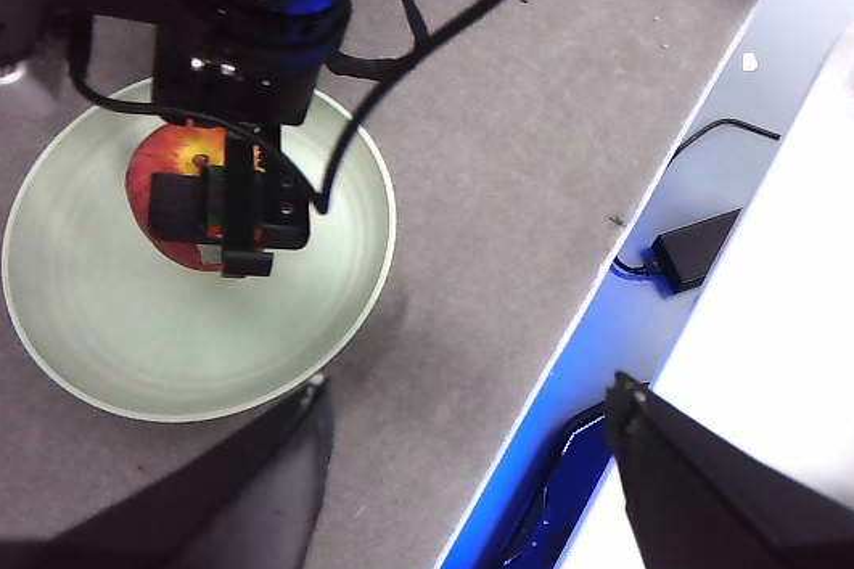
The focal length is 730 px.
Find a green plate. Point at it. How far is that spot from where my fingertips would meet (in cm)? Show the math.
Where the fingertips would meet: pixel (471, 399), depth ≈ 13.3 cm
Green plate: pixel (105, 331), depth ≈ 37.9 cm
Ahead = object depth - fingertip depth = 37.9 - 13.3 = 24.6 cm
Right of the fingertips ≈ -18.9 cm
Down from the fingertips ≈ 1.4 cm
Total distance = √(ahead² + right² + down²) = √(24.6² + (-18.9)² + 1.4²) = 31.1 cm
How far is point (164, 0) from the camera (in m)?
0.245
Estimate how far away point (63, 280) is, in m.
0.386
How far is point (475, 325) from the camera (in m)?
0.390
